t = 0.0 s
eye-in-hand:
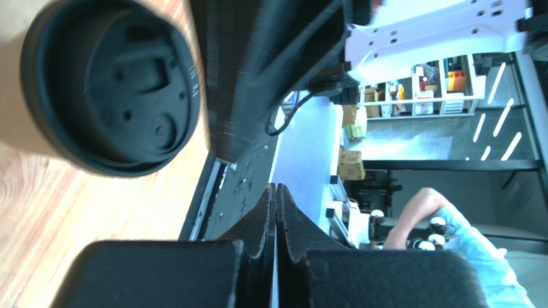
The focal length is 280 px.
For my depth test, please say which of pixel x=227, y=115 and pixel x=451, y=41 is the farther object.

Pixel x=451, y=41

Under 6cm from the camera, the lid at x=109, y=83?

No

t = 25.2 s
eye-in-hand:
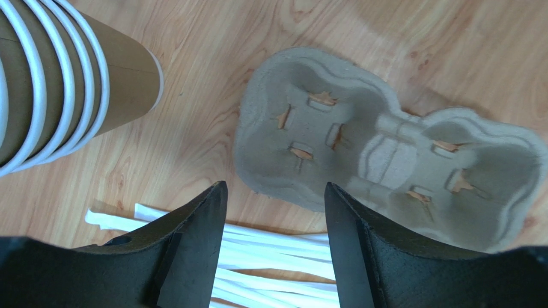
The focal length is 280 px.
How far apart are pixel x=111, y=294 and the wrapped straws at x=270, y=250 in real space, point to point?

20.5cm

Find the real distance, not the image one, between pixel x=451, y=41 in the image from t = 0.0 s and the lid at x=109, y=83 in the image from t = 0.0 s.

35.6cm

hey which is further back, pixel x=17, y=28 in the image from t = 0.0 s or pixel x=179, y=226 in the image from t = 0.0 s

Pixel x=179, y=226 in the image from t = 0.0 s

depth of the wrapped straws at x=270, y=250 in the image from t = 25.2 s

24.8cm

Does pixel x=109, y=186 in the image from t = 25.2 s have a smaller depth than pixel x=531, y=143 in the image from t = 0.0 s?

Yes

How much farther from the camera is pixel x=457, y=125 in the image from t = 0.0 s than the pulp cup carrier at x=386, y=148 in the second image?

385.8cm

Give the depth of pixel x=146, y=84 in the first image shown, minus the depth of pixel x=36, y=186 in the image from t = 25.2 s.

-12.7cm

